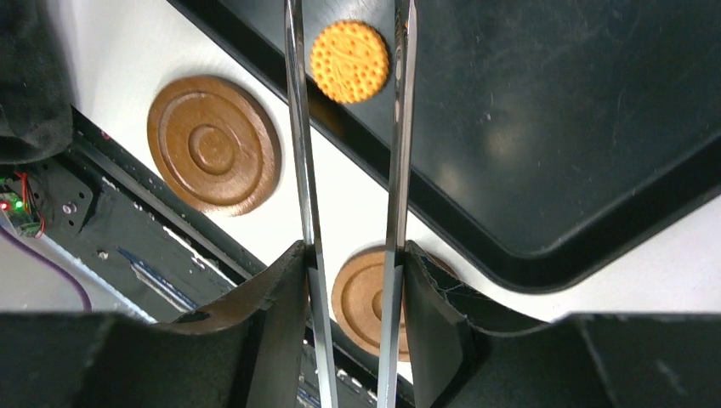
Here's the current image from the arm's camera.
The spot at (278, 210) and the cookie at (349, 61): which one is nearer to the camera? the cookie at (349, 61)
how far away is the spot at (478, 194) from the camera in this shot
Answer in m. approx. 0.246 meters
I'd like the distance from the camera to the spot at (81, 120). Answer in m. approx. 0.319 meters
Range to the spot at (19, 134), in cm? approx. 28.0 centimeters
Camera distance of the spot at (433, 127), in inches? approx. 9.3 inches
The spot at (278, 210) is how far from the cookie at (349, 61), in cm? approx. 13.0 centimeters
